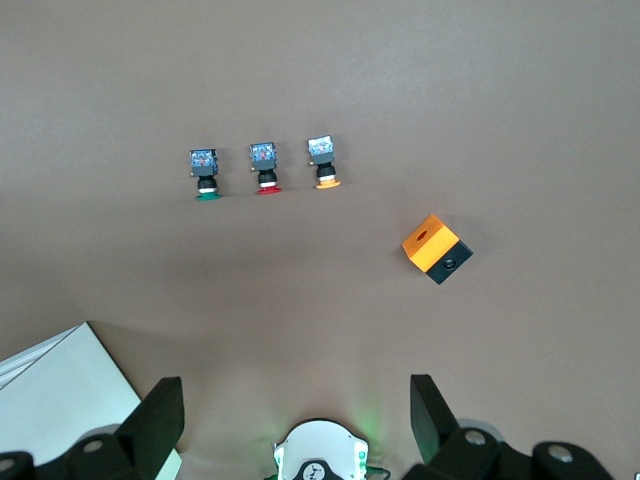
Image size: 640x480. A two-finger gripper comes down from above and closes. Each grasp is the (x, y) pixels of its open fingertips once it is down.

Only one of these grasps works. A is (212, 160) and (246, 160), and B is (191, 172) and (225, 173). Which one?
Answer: B

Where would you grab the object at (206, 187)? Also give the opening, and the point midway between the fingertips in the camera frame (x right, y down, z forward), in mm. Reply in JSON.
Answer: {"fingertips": [[192, 149], [221, 199]], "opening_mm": 89, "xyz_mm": [-183, -106, 614]}

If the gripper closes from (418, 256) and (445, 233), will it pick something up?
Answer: No

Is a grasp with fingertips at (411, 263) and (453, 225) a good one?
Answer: Yes

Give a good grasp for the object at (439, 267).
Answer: [[414, 267], [459, 232]]

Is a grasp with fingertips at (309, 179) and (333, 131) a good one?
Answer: Yes

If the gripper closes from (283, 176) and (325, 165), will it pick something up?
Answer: No

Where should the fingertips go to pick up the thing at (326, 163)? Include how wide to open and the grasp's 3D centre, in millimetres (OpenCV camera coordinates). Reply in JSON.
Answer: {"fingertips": [[307, 164], [340, 158]], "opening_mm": 52, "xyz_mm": [2, -125, 604]}

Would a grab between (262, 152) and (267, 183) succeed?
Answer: No

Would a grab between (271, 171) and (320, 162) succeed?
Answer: No

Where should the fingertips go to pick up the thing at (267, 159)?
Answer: [[250, 169], [284, 165]]

